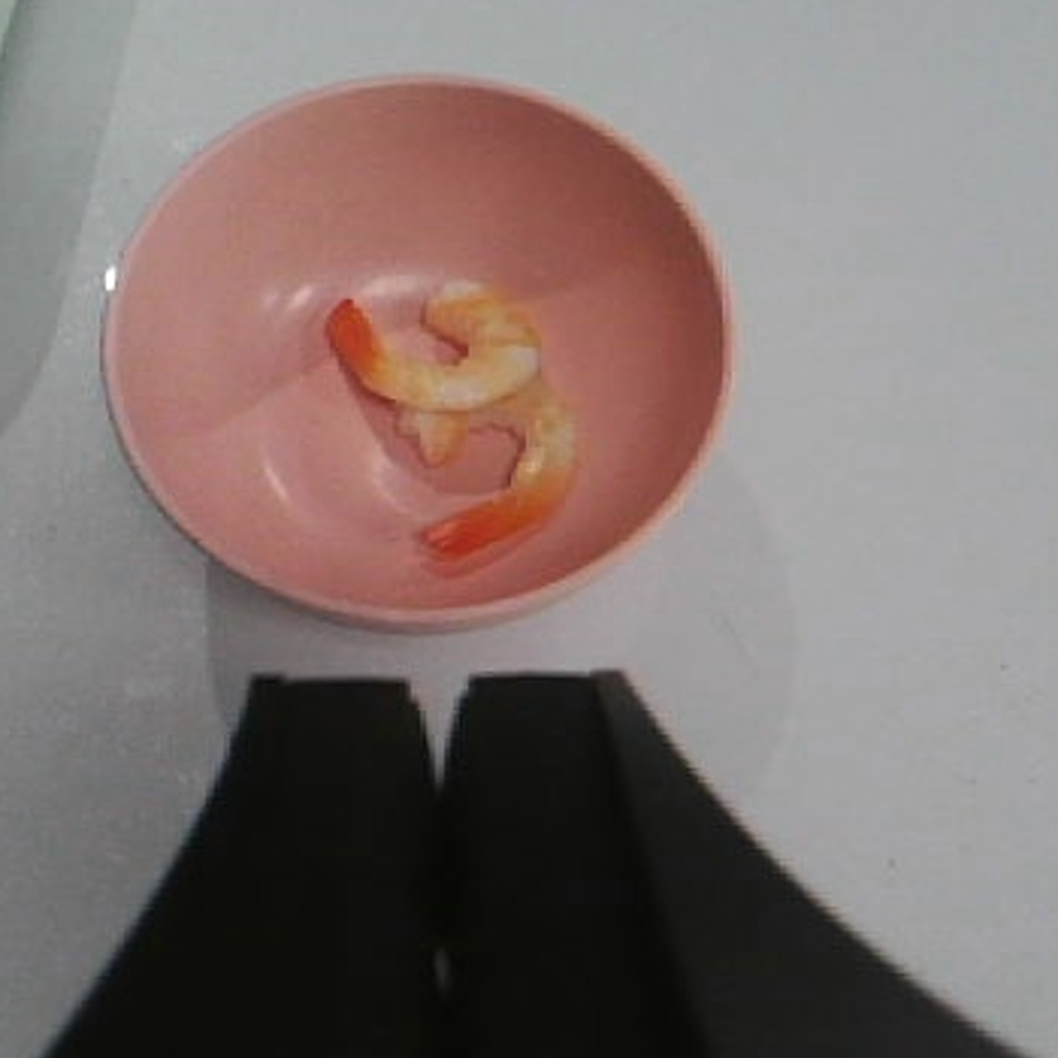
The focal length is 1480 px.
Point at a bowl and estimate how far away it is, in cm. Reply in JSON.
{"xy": [376, 191], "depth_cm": 36.1}
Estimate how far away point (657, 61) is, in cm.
42.3
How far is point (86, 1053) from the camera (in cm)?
7.3
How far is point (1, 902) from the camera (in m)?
0.320
